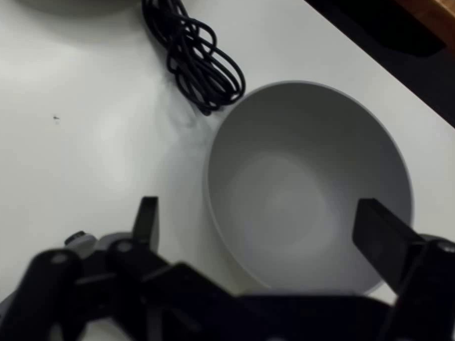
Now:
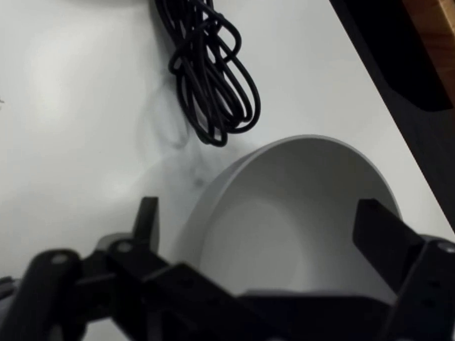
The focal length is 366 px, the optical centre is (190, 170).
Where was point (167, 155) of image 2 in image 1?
[183, 133]
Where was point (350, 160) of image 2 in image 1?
[326, 96]
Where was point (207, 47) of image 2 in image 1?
[194, 48]
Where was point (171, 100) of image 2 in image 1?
[177, 93]
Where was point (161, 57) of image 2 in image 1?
[162, 64]
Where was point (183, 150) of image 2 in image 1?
[195, 127]
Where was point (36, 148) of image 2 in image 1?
[85, 145]
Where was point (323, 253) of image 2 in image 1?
[338, 188]
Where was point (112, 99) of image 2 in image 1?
[132, 102]
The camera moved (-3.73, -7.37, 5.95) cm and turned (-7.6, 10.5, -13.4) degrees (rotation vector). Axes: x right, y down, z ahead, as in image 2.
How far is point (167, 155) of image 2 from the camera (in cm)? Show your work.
In image 1: (183, 133)
Lens distortion: small
Corrected for the turn = (183, 133) rotated by (7.6, -10.5, 13.4) degrees = (130, 73)
Parallax in y = 73 - 155 = -82 px
Pixels from centre = 73 - 170 = -97 px
Depth = (focal length * move down - pixels from centre * move ahead) / parallax = (366 * (-7.37) - (-97) * 5.95) / (-82) = (-2697.42 - (-577.15)) / (-82) = -2120.27 / (-82) = 25.9 cm
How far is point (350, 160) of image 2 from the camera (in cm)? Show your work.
In image 1: (326, 96)
Lens distortion: small
Corrected for the turn = (326, 96) rotated by (7.6, -10.5, 13.4) degrees = (276, 75)
Parallax in y = 75 - 160 = -85 px
Pixels from centre = 75 - 170 = -95 px
Depth = (focal length * move down - pixels from centre * move ahead) / parallax = (366 * (-7.37) - (-95) * 5.95) / (-85) = (-2697.42 - (-565.25)) / (-85) = -2132.17 / (-85) = 25.1 cm
